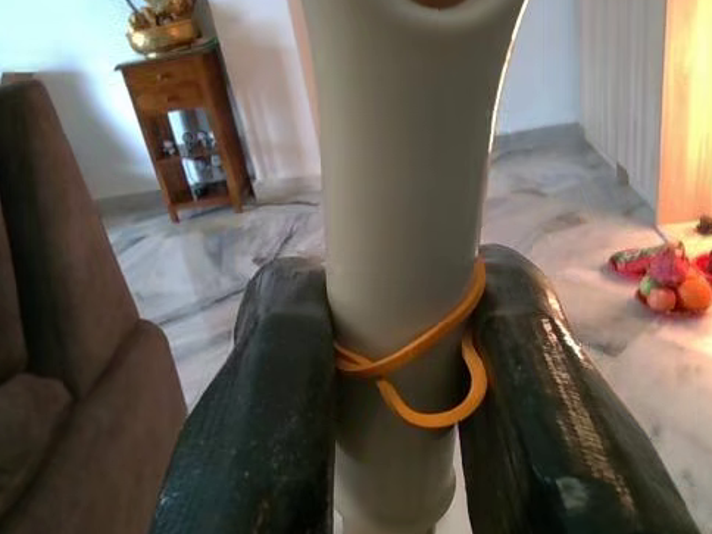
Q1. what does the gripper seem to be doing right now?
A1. it's holding a smooth pale grey object between its two dark fingers.

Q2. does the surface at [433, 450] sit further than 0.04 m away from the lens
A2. yes

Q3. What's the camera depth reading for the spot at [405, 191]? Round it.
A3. The spot at [405, 191] appears at a camera distance of 0.07 m.

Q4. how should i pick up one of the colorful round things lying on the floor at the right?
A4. grip it gently around the middle and lift slowly so you don't squash it or knock the others away.

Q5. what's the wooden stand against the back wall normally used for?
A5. it's for storing small things and putting decorations on top.

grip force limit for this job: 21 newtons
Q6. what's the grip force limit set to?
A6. 21 newtons

